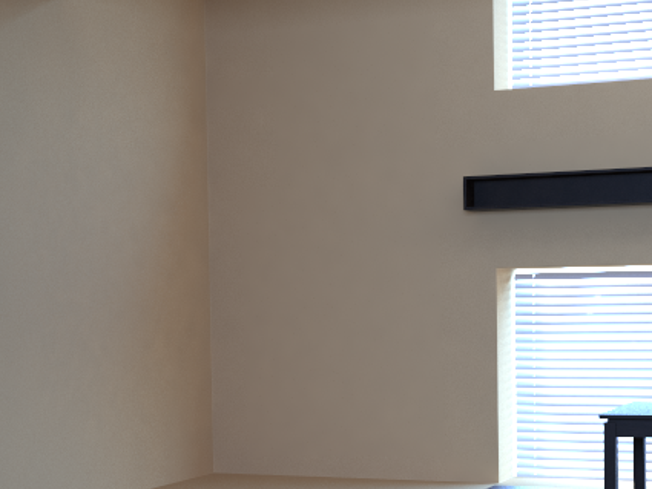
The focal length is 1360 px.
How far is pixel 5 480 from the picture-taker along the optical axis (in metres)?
7.39

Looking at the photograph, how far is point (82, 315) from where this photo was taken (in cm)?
813

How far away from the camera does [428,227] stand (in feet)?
29.4

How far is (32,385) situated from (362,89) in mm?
3040

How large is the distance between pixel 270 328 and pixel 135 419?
124 centimetres

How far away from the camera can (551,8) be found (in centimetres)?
905

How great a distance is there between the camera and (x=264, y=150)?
31.0 feet

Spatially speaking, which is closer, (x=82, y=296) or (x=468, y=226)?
(x=82, y=296)

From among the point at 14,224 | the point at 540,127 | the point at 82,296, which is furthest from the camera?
the point at 540,127

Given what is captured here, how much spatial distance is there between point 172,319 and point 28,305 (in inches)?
62.6

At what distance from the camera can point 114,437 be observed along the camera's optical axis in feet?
27.5

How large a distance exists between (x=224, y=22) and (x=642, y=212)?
3.21 m

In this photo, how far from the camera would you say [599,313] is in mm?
8833

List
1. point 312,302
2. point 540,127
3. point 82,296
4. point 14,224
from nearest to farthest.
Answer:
point 14,224 < point 82,296 < point 540,127 < point 312,302

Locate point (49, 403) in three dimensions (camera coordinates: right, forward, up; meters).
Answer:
(-1.58, 7.80, -0.92)

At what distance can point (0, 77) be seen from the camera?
7.53 metres

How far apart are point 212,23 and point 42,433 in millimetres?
3349

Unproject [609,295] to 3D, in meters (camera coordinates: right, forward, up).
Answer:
(1.85, 8.81, -0.33)

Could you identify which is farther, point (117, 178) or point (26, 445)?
point (117, 178)

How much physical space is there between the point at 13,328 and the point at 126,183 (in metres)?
1.49

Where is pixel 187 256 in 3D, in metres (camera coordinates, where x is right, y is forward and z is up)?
(-0.94, 9.33, -0.09)

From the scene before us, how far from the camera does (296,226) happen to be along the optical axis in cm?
934

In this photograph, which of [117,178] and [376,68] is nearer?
[117,178]
